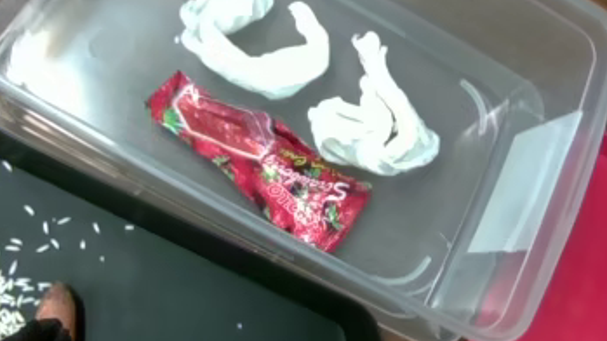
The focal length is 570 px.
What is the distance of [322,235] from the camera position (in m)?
0.32

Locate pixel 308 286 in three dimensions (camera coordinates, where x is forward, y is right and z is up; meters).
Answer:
(0.306, 0.004, -0.062)

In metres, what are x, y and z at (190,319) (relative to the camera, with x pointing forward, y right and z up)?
(0.315, -0.060, -0.080)

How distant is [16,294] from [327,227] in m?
0.17

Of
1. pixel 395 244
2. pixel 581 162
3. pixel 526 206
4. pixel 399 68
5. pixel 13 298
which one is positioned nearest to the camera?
pixel 581 162

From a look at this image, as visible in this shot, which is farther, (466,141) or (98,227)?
(466,141)

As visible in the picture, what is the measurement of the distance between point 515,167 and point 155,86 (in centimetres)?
21.6

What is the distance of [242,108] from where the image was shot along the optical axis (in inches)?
13.07

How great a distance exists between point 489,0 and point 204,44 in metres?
0.17

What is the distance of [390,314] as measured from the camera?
32.8cm

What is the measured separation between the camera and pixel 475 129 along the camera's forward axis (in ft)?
1.19

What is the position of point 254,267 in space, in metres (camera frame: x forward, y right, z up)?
(0.313, -0.026, -0.052)

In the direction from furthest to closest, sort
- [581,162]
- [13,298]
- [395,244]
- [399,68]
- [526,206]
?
[399,68], [395,244], [13,298], [526,206], [581,162]

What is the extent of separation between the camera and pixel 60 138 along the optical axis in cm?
31.8

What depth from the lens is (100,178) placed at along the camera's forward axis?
0.30 meters

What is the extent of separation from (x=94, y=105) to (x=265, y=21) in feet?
0.37

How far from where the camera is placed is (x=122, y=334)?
0.31 meters

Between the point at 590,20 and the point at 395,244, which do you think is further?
the point at 395,244

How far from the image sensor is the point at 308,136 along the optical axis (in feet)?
1.12

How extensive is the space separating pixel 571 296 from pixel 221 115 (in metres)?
0.24

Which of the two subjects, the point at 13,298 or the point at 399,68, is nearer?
the point at 13,298

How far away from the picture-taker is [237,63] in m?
0.33

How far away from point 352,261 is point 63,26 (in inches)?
8.61
